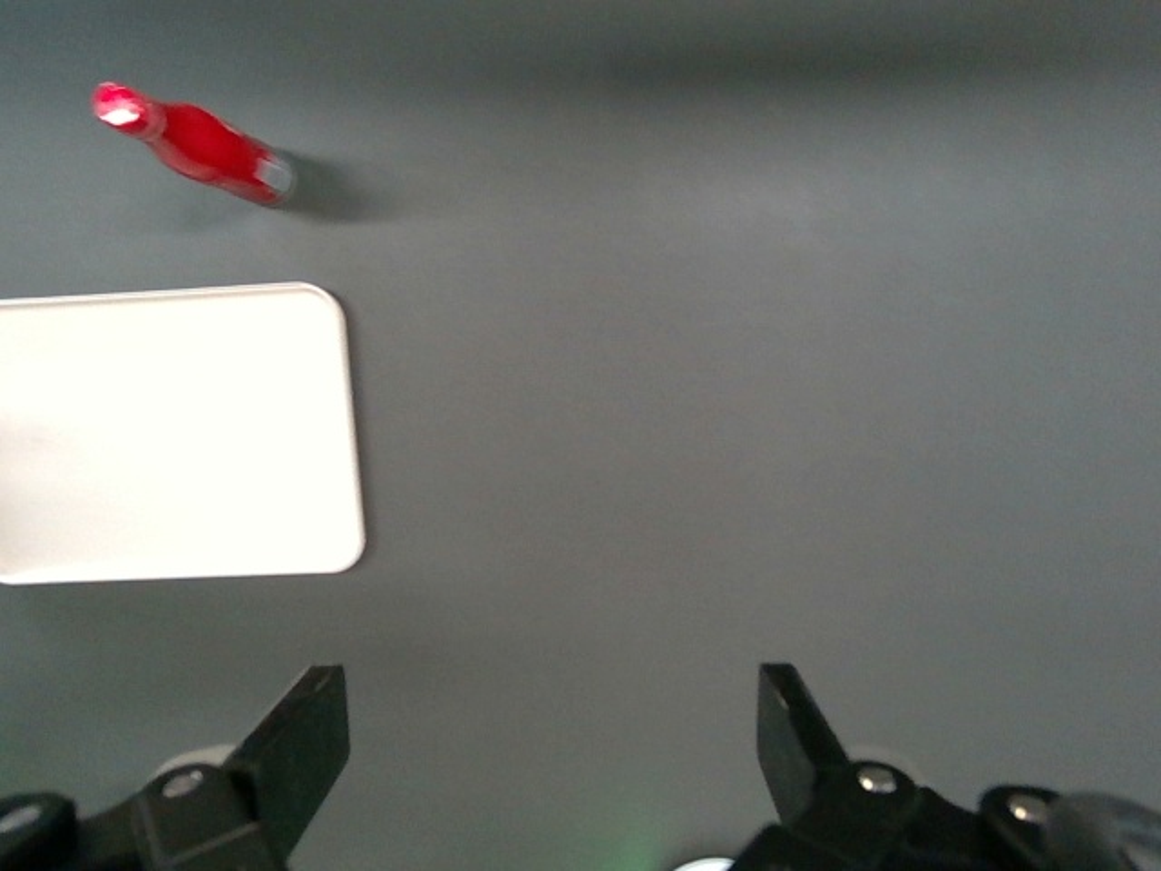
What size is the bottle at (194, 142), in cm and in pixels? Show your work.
Physical size ≈ 17.0 cm
Endpoints: (95, 93), (291, 191)
Apparent size = √((291 − 95)² + (191 − 93)²) = 219 px
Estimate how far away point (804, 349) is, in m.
0.62
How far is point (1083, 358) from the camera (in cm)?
61.6
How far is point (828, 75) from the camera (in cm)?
59.2
